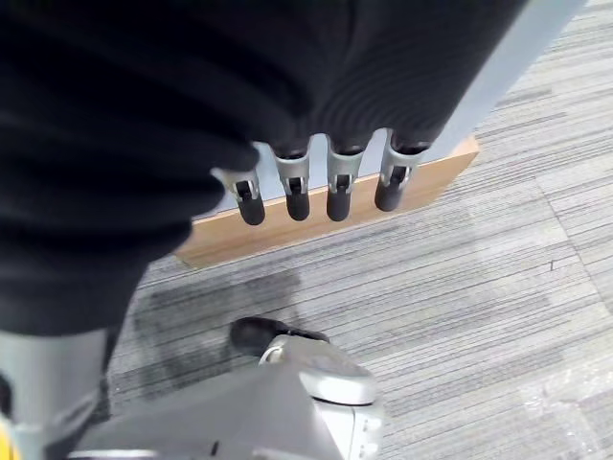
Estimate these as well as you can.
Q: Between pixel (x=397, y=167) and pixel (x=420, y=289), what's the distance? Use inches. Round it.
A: 19 inches
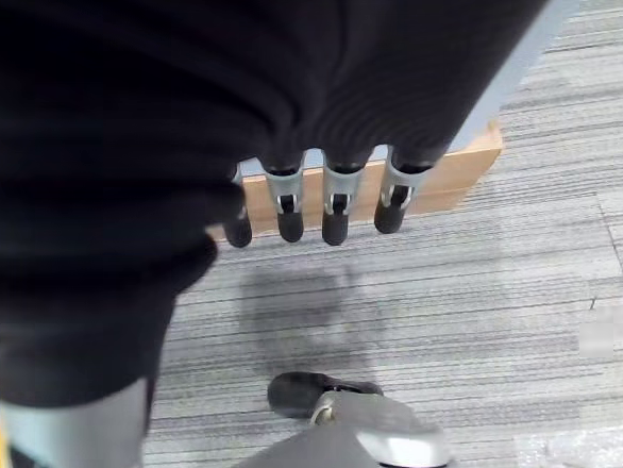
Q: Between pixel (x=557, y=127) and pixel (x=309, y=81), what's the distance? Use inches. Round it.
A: 30 inches
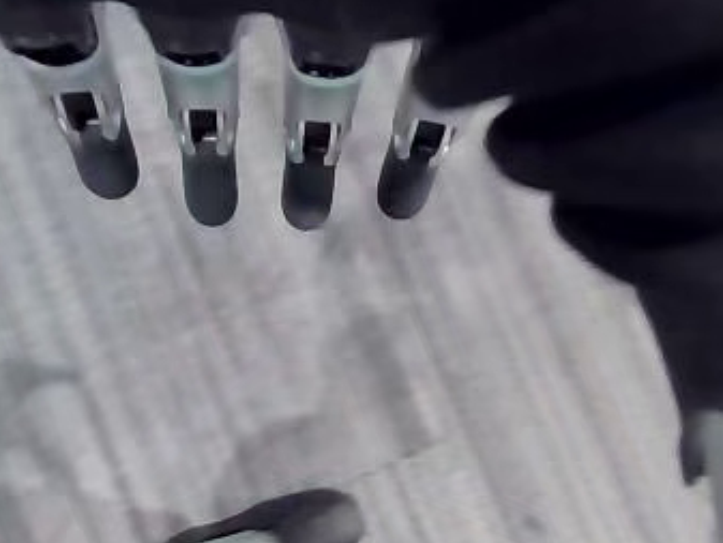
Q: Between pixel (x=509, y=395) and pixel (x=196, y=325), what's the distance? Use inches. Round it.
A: 12 inches
